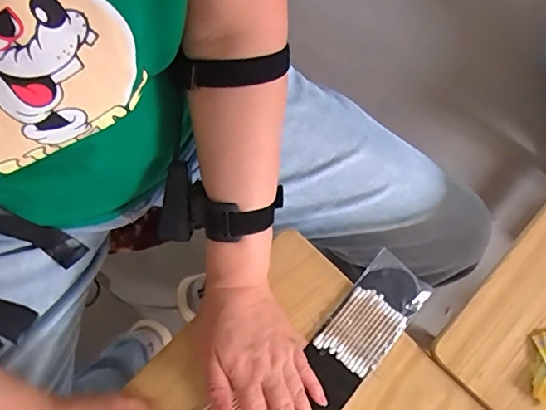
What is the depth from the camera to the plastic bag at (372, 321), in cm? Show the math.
Edge pixels: (409, 269), (338, 361)
Physical span across the line of sight ≈ 11.2 cm
Span in pixels = sqrt((409 - 338)^2 + (361 - 269)^2) = 116 px
Focal length ≈ 510 px
Distance = focal length * physical span / span in pixels = 510 * 11.2 / 116 = 49.2 cm
